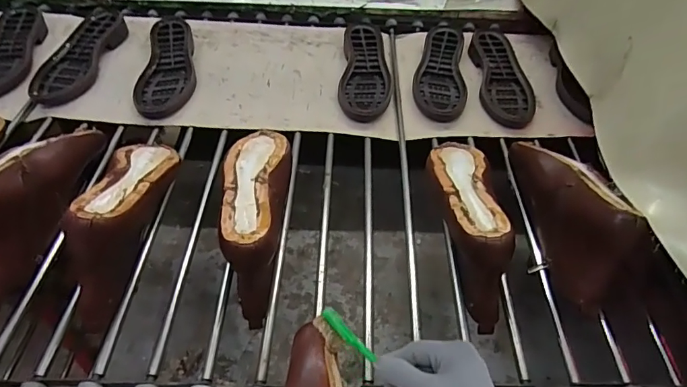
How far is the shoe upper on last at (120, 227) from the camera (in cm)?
58.4
